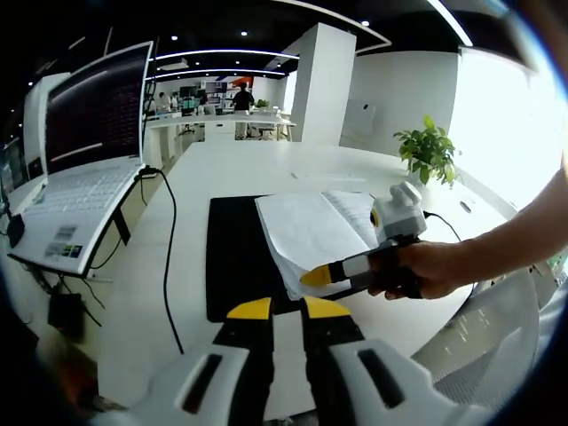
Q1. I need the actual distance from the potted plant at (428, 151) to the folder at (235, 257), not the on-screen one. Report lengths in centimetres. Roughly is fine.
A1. 97

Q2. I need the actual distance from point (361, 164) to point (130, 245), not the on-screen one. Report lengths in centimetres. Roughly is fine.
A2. 100

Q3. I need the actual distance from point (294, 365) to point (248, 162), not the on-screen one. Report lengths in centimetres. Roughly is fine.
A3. 67

